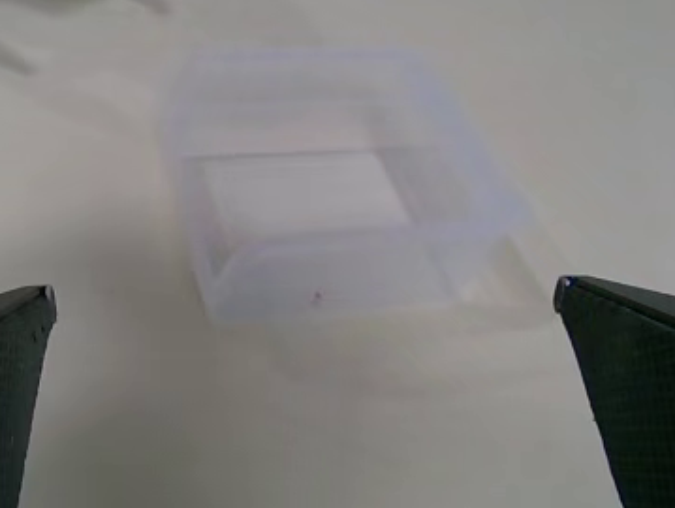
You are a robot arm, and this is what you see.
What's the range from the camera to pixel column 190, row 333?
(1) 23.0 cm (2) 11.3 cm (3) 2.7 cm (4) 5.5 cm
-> (1) 23.0 cm
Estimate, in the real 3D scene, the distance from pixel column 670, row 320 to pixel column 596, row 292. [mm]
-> 16 mm
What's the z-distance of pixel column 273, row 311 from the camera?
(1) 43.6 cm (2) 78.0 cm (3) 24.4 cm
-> (3) 24.4 cm
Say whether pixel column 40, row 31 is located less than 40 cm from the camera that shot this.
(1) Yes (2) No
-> (1) Yes
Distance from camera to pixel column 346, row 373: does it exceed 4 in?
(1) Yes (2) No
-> (1) Yes
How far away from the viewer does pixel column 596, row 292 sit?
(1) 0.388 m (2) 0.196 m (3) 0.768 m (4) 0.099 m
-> (4) 0.099 m
